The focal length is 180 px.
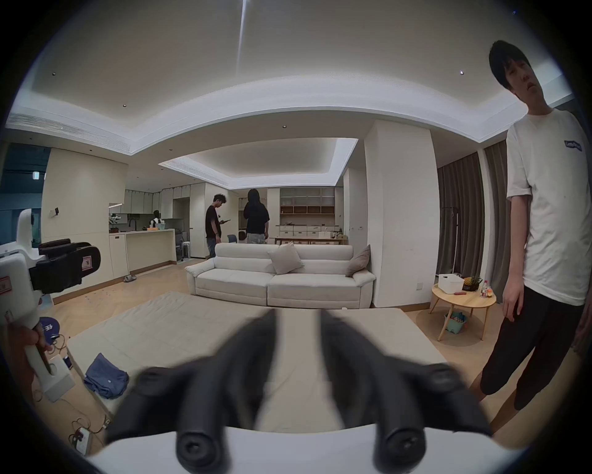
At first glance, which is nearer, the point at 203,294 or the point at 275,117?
the point at 275,117

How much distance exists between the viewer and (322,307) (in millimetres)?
2051

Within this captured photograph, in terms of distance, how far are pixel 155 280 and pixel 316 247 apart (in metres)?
3.233

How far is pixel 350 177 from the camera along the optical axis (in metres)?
3.736

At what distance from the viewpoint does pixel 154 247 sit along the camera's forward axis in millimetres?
3481

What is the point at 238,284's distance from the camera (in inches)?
86.98

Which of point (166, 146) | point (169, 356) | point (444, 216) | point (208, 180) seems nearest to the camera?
point (169, 356)

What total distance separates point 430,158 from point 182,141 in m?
3.489

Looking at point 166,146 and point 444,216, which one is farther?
point 444,216

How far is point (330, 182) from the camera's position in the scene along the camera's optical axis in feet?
18.289

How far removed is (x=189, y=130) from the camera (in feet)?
5.966

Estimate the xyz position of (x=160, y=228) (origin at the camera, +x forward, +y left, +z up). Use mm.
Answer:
(3597, 3439, 228)

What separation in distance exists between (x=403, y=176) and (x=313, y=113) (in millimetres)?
1268

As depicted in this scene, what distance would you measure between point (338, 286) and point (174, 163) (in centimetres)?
420.5

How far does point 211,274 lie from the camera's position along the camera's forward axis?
2443 mm

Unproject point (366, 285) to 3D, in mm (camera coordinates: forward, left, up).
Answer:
(1956, -845, -577)

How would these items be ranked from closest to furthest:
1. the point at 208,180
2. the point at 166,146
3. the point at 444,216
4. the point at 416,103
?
the point at 416,103 < the point at 166,146 < the point at 444,216 < the point at 208,180

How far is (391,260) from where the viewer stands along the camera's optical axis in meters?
1.801

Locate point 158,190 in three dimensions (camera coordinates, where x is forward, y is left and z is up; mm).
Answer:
(5139, 5144, 1737)

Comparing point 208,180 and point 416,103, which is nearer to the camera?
point 416,103

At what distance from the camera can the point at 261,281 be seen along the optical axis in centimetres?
225.5

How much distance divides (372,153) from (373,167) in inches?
7.65

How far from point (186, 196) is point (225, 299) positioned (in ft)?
14.178
